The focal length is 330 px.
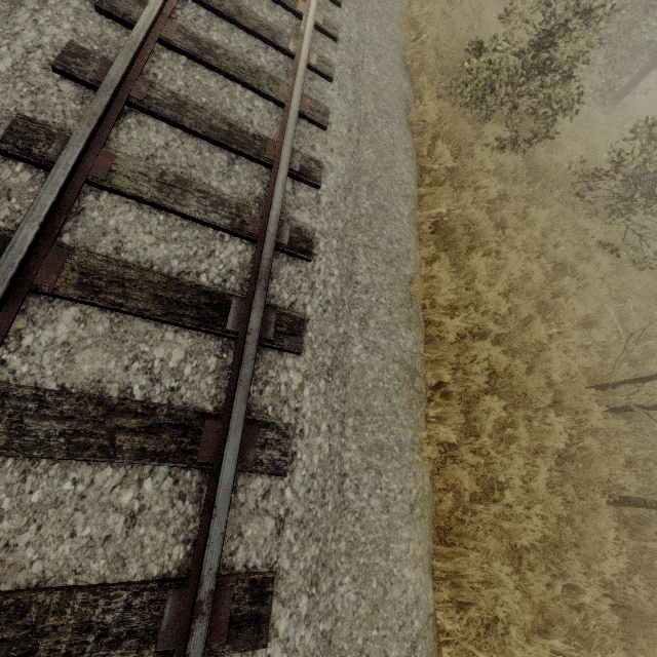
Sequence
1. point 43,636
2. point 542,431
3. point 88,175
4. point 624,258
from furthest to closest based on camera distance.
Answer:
point 624,258, point 542,431, point 88,175, point 43,636

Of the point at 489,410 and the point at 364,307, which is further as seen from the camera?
the point at 489,410

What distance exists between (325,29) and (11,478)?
6278 millimetres

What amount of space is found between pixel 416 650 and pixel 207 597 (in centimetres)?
197

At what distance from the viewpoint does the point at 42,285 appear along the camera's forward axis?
220cm

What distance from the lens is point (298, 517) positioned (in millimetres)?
2475

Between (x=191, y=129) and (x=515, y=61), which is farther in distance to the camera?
(x=515, y=61)

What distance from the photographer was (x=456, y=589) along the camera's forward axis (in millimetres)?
3242

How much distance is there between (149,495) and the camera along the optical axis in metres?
2.12

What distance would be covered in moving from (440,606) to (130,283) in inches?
159

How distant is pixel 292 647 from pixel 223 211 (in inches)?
133

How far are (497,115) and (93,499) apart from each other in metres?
10.2

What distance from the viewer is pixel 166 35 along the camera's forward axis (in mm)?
3406

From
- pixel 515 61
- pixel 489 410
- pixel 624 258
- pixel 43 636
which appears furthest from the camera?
pixel 624 258

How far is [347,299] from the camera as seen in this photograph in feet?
11.6

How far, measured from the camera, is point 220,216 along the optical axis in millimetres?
2980

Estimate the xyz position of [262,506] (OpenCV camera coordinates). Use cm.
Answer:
(-48, 130, 239)

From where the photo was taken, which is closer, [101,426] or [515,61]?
[101,426]

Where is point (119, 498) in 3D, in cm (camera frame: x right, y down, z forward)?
(-130, 106, 205)

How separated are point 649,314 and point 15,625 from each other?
35.8ft

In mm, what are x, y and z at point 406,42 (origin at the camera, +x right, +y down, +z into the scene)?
(1552, -5725, 6578)

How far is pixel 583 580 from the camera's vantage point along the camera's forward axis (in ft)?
12.9

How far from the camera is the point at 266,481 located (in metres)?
2.46
